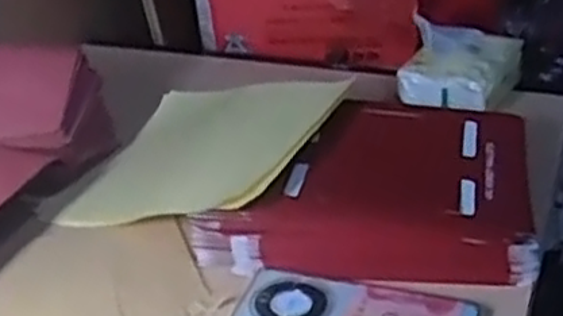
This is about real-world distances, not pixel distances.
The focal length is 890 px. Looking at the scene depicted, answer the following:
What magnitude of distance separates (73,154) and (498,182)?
1.142ft

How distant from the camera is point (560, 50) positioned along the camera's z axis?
4.999 feet

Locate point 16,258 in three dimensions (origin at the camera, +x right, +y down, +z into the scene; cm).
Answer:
(-20.0, 7.7, 68.6)

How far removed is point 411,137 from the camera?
2.507ft

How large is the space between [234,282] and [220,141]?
7.42 inches

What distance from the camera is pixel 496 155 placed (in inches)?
28.60

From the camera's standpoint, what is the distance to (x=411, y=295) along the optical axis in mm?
619

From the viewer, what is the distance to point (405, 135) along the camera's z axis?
2.520 ft

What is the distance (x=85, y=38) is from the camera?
41.90 inches

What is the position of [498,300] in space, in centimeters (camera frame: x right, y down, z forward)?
(15.7, 10.3, 62.9)

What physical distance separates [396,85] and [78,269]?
0.377 meters

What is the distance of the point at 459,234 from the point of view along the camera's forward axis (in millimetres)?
639

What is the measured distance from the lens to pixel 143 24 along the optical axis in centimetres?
107.2

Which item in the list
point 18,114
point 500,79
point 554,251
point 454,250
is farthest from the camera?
point 554,251

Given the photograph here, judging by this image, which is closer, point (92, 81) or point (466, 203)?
point (466, 203)

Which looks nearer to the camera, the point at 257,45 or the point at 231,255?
the point at 231,255

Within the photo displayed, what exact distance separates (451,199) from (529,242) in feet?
0.220

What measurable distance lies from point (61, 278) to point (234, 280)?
12.6cm

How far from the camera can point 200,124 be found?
829 millimetres

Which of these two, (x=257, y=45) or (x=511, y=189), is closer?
(x=511, y=189)

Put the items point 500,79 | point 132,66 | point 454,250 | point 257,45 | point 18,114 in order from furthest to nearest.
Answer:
1. point 257,45
2. point 132,66
3. point 500,79
4. point 18,114
5. point 454,250

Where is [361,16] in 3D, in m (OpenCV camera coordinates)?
(0.093, -0.164, 1.043)

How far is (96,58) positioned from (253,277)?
1.454 ft
